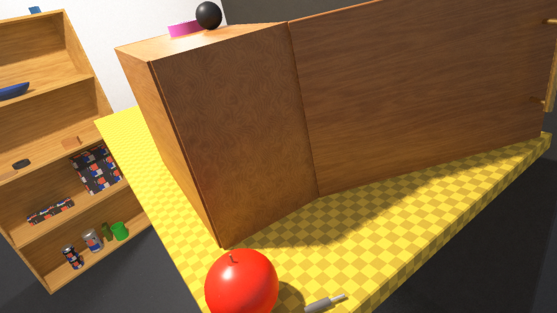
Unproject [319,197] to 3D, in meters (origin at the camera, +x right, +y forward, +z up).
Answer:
(0.065, 0.513, -0.066)

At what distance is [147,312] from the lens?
1302mm

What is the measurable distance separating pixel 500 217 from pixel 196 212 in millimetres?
700

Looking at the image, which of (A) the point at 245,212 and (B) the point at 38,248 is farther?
(B) the point at 38,248

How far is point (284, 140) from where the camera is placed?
443mm

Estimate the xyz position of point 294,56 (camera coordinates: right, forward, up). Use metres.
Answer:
(0.020, 0.406, 0.128)

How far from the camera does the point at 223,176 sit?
0.412 metres

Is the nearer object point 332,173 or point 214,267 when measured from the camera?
point 214,267

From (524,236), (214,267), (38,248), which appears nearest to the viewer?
(214,267)

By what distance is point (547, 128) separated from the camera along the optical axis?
0.601 meters

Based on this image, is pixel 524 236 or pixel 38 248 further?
pixel 38 248

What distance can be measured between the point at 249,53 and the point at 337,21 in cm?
11.7

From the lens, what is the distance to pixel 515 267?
781 mm

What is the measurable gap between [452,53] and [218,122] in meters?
0.332

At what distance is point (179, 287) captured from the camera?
54.41 inches

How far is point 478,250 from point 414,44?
2.233 feet

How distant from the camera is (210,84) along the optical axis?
1.201 ft

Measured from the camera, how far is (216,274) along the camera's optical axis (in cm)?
32.1

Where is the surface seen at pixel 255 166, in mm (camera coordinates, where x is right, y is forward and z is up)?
(-31, 433, -13)

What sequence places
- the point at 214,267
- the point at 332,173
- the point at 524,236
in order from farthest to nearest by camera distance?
the point at 524,236
the point at 332,173
the point at 214,267

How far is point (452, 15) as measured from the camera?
41.7 centimetres

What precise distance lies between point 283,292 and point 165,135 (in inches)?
10.63

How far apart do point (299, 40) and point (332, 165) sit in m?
0.190
